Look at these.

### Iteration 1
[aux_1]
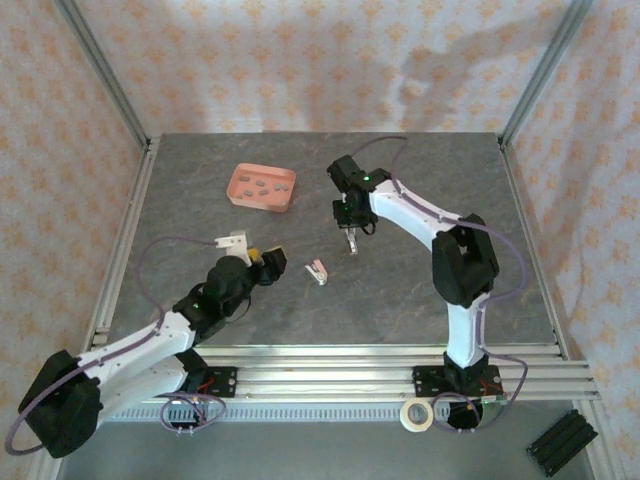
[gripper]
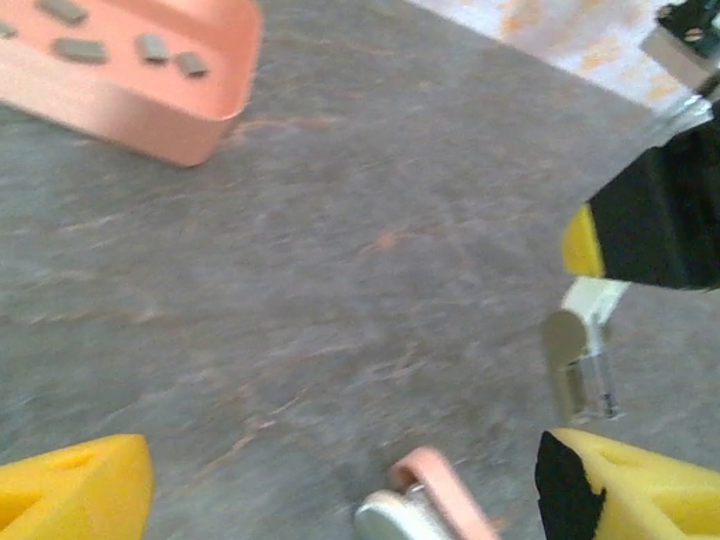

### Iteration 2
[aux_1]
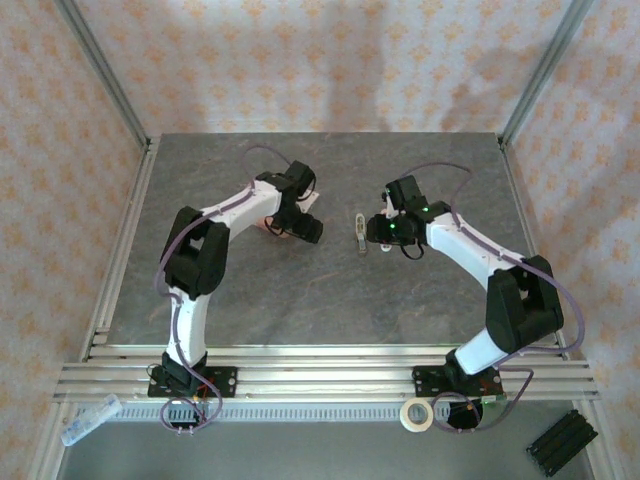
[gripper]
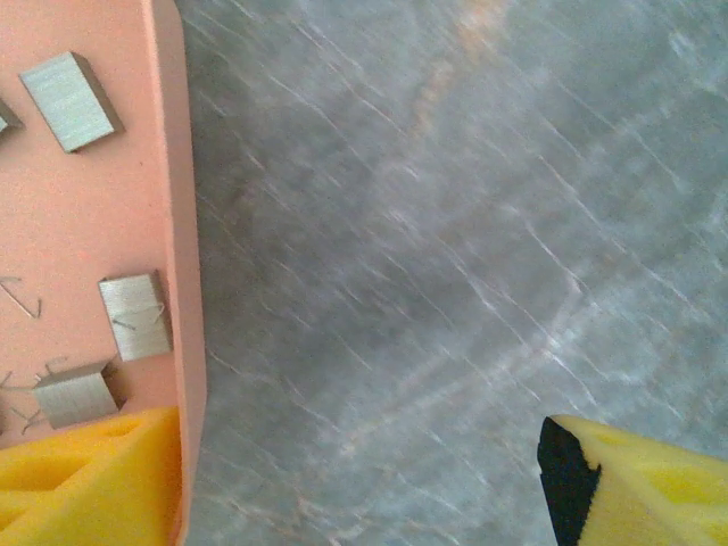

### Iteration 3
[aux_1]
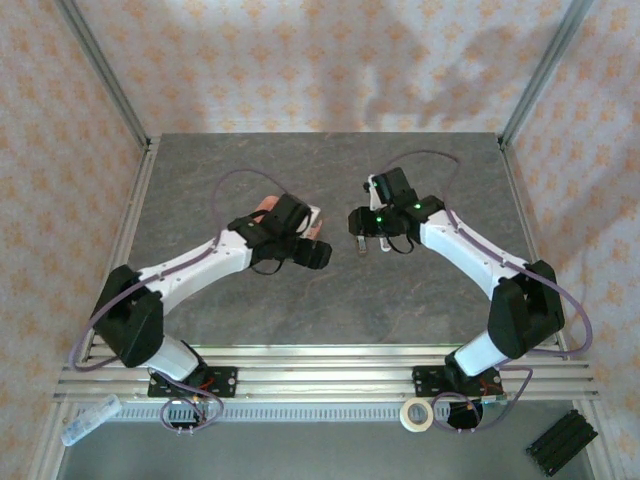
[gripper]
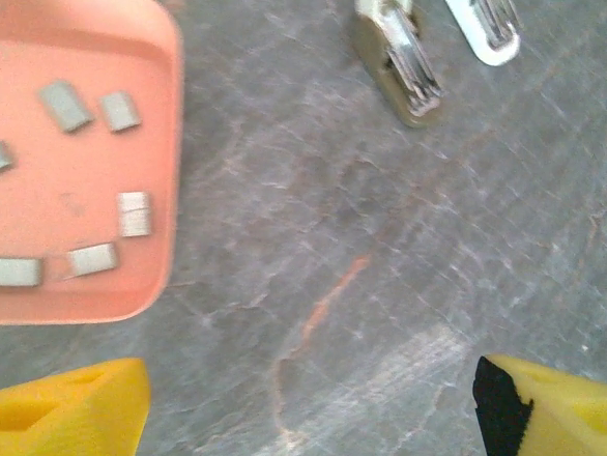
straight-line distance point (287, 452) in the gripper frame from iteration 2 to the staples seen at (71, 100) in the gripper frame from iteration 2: 10.4 centimeters
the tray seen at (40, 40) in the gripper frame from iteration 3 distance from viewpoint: 18.9 centimeters
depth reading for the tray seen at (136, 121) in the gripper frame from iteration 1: 26.0 centimeters
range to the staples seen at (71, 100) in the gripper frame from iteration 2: 9.6 centimeters
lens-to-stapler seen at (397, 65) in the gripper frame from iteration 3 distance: 21.4 centimeters
